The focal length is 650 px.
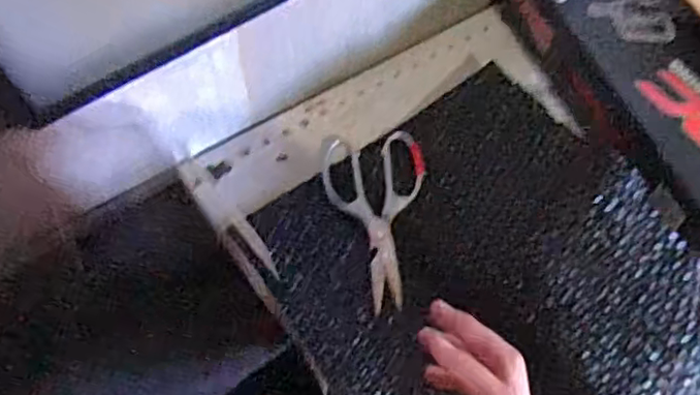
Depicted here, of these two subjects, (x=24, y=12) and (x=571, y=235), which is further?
(x=571, y=235)

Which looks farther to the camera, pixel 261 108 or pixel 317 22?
pixel 261 108

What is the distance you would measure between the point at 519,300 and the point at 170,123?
0.41m

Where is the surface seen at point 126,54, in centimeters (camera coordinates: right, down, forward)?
(-20.1, -12.9, 58.9)

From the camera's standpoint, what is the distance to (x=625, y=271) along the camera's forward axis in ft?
1.88

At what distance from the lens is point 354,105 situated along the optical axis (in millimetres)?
778

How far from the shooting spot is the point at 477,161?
0.69m

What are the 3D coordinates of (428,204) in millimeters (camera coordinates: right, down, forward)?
(83, 7, 686)

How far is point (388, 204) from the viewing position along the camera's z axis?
2.281 feet

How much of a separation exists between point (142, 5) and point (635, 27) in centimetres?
48.8

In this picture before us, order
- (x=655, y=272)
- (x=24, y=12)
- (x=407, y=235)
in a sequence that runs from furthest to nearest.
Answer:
1. (x=407, y=235)
2. (x=655, y=272)
3. (x=24, y=12)

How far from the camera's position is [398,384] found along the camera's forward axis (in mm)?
610

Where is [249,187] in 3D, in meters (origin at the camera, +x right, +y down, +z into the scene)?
(-0.110, -0.011, 0.716)

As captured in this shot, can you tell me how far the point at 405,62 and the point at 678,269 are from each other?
0.40 metres

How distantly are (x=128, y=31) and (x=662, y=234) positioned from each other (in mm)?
510

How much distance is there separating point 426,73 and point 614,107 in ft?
0.76

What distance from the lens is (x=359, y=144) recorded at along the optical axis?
73.6cm

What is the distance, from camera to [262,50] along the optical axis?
68.3 centimetres

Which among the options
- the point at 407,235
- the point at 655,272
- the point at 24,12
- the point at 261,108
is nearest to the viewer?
the point at 24,12

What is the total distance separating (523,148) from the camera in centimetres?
68.0

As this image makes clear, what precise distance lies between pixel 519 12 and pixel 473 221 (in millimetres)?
281

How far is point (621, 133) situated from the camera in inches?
24.56
